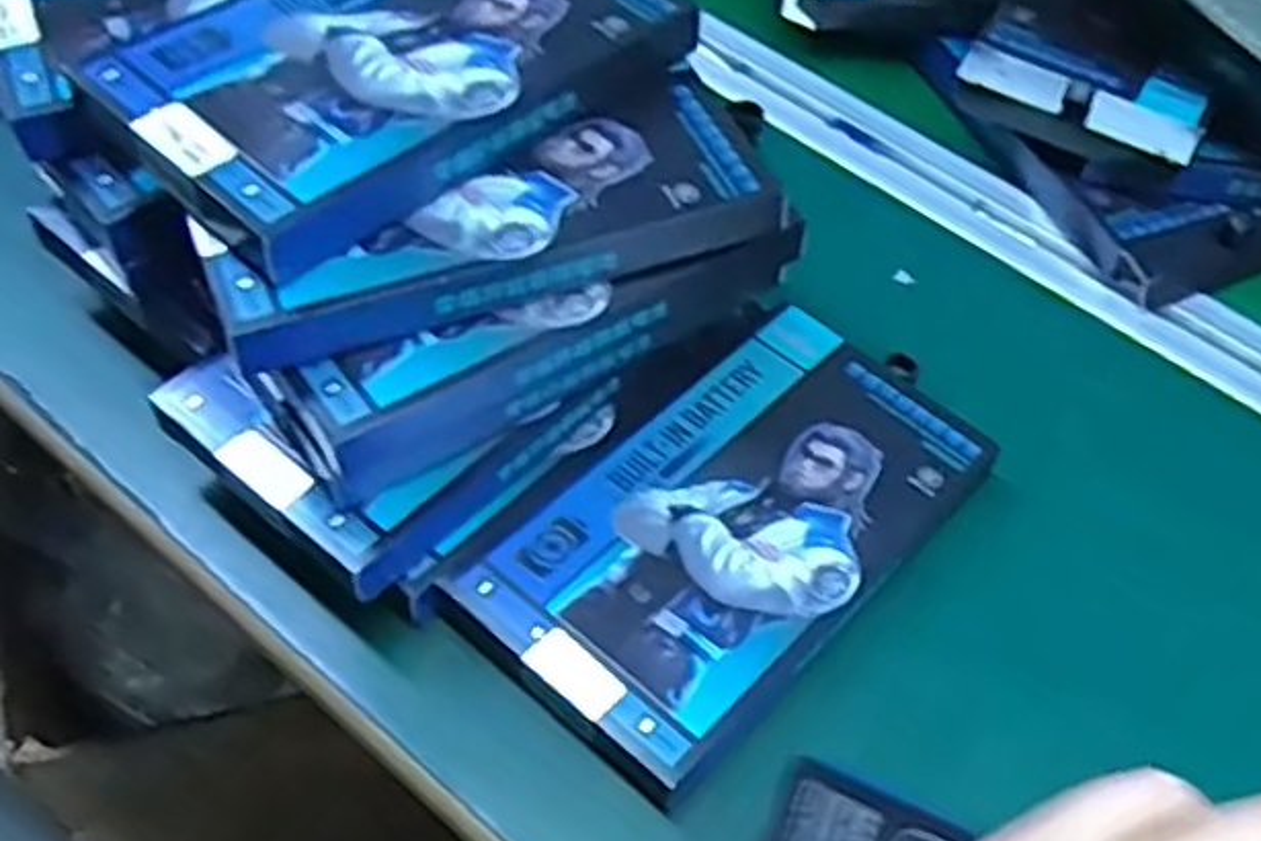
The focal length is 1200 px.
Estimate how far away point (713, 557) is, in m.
0.369
